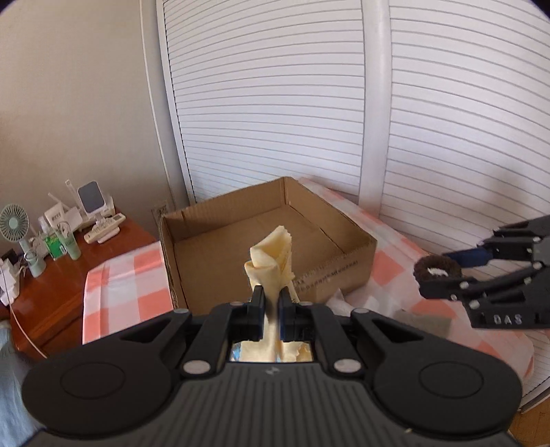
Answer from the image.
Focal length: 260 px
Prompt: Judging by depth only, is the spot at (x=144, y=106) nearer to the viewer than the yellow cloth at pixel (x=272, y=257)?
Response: No

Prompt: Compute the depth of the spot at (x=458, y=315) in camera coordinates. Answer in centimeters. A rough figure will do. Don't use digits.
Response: Twenty-seven centimetres

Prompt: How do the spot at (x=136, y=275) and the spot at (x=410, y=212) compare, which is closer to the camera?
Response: The spot at (x=136, y=275)

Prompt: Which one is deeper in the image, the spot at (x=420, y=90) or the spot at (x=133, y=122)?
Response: The spot at (x=133, y=122)

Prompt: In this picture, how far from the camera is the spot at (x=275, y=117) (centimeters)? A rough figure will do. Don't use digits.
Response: Sixty centimetres

